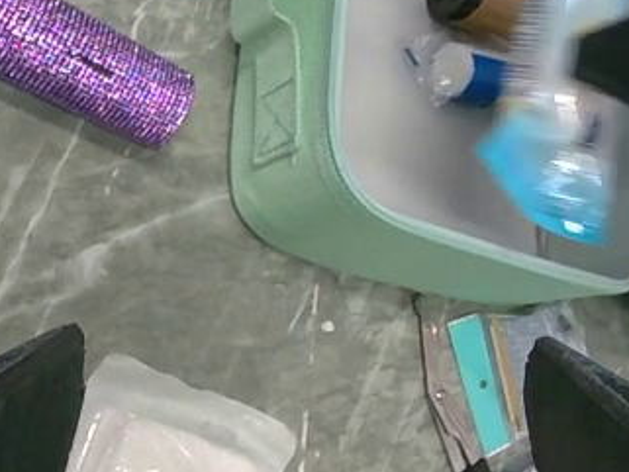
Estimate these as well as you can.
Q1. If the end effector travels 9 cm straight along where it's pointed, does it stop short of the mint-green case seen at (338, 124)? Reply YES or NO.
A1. YES

